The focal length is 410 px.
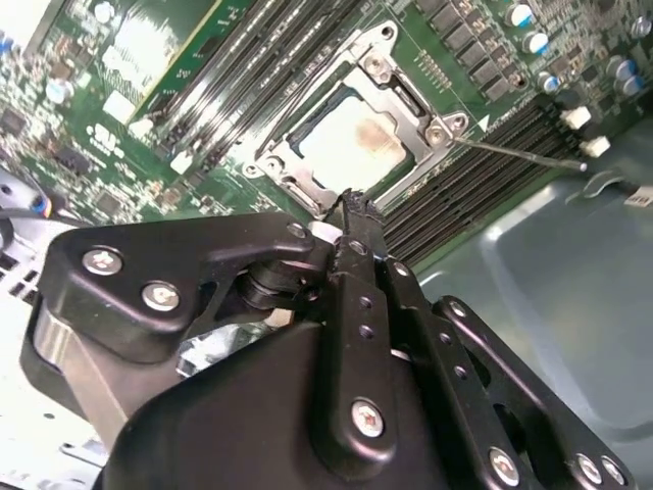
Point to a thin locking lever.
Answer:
(521,154)

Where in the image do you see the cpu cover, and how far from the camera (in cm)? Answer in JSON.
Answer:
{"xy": [408, 97], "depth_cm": 19.2}

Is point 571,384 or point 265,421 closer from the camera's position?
point 265,421

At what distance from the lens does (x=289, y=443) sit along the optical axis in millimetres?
60

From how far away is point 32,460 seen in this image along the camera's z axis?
0.23m

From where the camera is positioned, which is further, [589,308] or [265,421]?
[589,308]

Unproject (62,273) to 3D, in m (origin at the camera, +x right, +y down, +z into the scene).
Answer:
(-0.042, 0.005, 0.064)

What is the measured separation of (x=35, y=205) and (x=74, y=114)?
0.05 metres

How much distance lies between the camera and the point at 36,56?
185 millimetres

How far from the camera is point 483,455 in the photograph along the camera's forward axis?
0.211ft

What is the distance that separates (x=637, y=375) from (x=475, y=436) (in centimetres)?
11.0

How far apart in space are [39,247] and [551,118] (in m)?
0.31

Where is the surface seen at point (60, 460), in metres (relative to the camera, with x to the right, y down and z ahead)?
(-0.150, 0.124, 0.228)

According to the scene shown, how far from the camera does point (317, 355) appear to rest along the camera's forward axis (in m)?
0.08

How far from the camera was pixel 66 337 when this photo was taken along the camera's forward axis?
0.07m

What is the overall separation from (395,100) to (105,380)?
0.17 meters

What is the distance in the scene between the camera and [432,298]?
23.6 centimetres

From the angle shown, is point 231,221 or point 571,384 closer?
point 231,221

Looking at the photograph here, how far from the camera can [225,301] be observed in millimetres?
104
